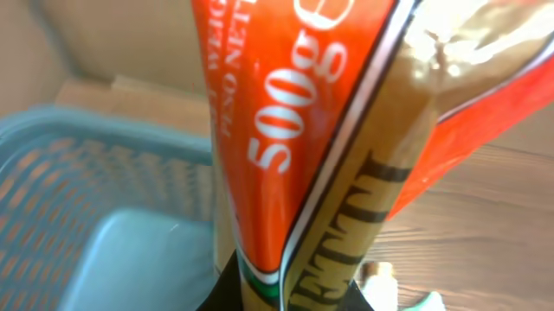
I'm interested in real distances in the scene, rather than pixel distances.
Measured point to point, the spot at pixel (54, 213) and the spot at pixel (404, 211) are 651 mm apart.
From the lens, the spot at pixel (117, 170) is about 381 mm away.
When the spot at pixel (121, 275) and the spot at pixel (111, 147) are compared by distance to the camera, the closer is the spot at pixel (111, 147).
